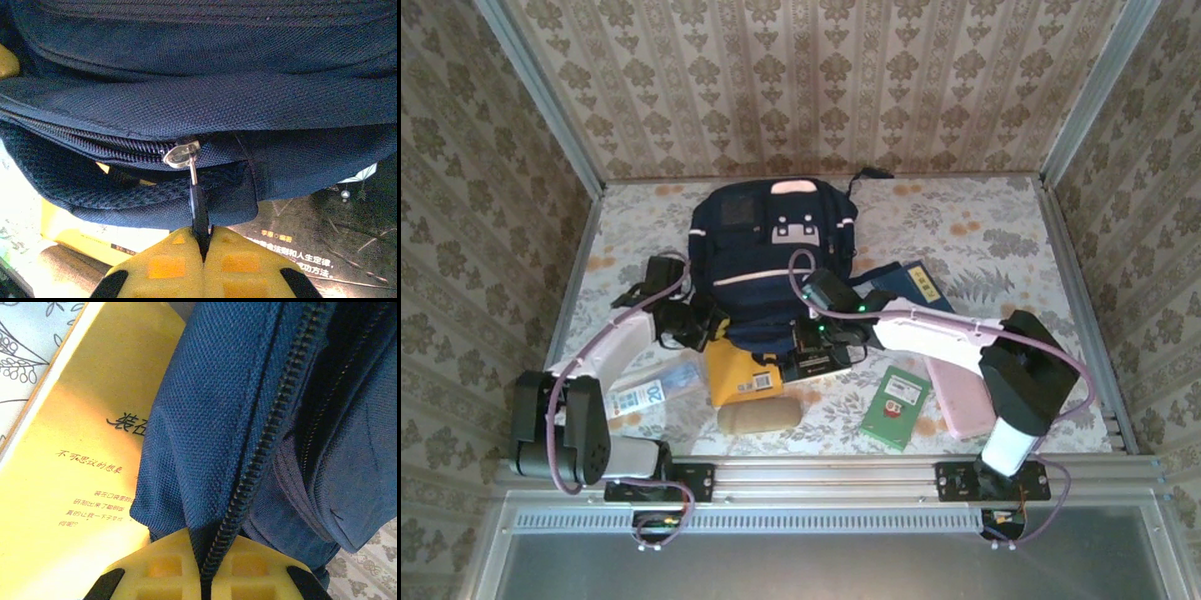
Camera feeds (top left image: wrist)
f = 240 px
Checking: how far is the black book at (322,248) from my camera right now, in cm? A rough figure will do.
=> Its depth is about 14 centimetres.
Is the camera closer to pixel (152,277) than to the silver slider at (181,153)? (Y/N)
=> Y.
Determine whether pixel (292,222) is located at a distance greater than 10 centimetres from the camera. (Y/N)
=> Y.
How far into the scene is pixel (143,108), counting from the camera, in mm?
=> Somewhere near 88 millimetres.
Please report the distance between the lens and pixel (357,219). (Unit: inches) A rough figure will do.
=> 5 inches from the camera.
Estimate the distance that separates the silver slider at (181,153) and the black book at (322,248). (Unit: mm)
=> approx 114 millimetres
